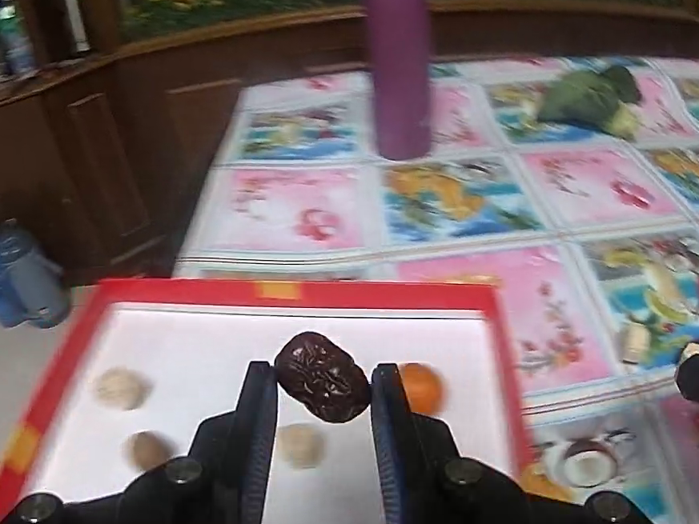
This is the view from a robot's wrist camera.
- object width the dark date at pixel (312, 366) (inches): 0.7
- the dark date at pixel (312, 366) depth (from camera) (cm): 11.9
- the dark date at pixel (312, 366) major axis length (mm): 25
